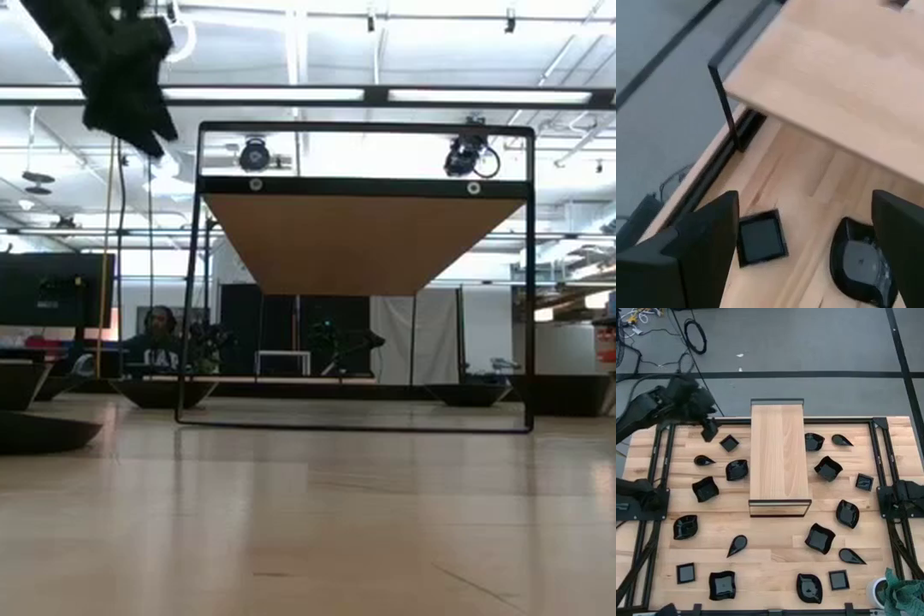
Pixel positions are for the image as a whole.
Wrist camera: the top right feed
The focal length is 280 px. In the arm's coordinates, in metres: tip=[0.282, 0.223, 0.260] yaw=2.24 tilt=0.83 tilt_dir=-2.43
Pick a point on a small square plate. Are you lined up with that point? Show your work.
Small square plate: pixel (761, 237)
Going straight down, the gripper lands at: (803, 271)
Error right in the picture ≈ -0.055 m
Error up in the picture ≈ 0.041 m
Picture right, in the arm's axes = (cos(yaw), sin(yaw)) = (cos(2.24), sin(2.24)) = (-0.620, 0.784)
Picture up, in the arm's axes = (-sin(yaw), cos(yaw)) = (-0.784, -0.620)
Move = error right * picture right + error up * picture up = -0.055 * (-0.620, 0.784) + 0.041 * (-0.784, -0.620) = (0.002, -0.069) m
Goal = tip + move = (0.282, 0.223) + (0.002, -0.069) = (0.284, 0.154) m
Distance to move = sqrt(0.002^2 + (-0.069)^2) = 0.069 m
Lined up (within 0.02 m)? 0.069 >= 0.02, so no
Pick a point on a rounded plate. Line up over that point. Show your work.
Rounded plate: pixel (861, 260)
Going straight down, the gripper lands at: (803, 271)
Error right in the picture ≈ 0.070 m
Error up in the picture ≈ 0.008 m
Picture right, in the arm's axes = (cos(yaw), sin(yaw)) = (cos(2.24), sin(2.24)) = (-0.620, 0.784)
Picture up, in the arm's axes = (-sin(yaw), cos(yaw)) = (-0.784, -0.620)
Move = error right * picture right + error up * picture up = 0.070 * (-0.620, 0.784) + 0.008 * (-0.784, -0.620) = (-0.050, 0.050) m
Goal = tip + move = (0.282, 0.223) + (-0.050, 0.050) = (0.232, 0.273) m
Distance to move = sqrt((-0.050)^2 + 0.050^2) = 0.071 m
Lined up already (within 0.02 m)? 0.071 >= 0.02, so no
